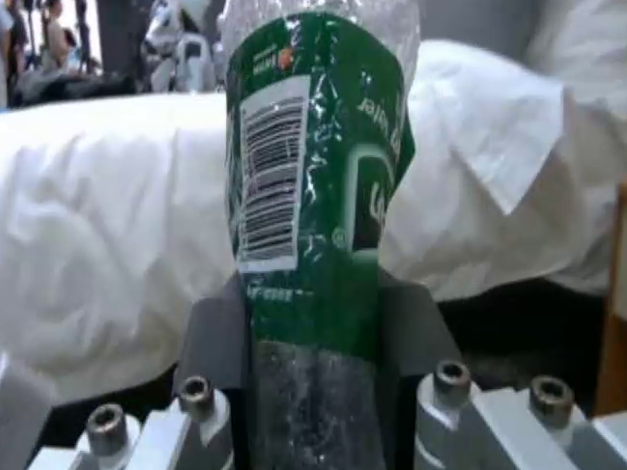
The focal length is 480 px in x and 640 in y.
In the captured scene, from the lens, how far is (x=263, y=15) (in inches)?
4.50

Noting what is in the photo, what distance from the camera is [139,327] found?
1.990 feet

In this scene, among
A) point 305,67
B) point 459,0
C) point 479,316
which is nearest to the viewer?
point 305,67

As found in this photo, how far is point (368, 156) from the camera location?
11.0 centimetres

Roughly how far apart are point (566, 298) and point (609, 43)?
359 mm

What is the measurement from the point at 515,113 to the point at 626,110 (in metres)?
0.349

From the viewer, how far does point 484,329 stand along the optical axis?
860 millimetres

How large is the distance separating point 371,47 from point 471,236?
25.64 inches

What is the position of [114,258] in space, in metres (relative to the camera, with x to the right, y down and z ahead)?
(-0.256, 0.023, 0.592)

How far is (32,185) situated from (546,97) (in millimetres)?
659

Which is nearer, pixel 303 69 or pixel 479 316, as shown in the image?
pixel 303 69

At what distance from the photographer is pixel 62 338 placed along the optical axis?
1.924ft

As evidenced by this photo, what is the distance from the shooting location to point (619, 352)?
82.9cm

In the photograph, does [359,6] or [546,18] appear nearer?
[359,6]

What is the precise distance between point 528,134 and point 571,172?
3.18 inches

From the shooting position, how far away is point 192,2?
8.724ft

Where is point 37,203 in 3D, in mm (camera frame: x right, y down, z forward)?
(-349, -30, 570)

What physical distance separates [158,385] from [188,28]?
236.3 centimetres

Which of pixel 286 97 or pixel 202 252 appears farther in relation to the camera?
pixel 202 252

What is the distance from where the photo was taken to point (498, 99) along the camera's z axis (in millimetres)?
680

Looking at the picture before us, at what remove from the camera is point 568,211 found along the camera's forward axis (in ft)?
2.368

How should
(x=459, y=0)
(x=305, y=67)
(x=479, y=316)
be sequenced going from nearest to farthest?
(x=305, y=67) < (x=479, y=316) < (x=459, y=0)

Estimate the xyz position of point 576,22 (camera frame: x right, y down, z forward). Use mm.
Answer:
(494, -302, 944)
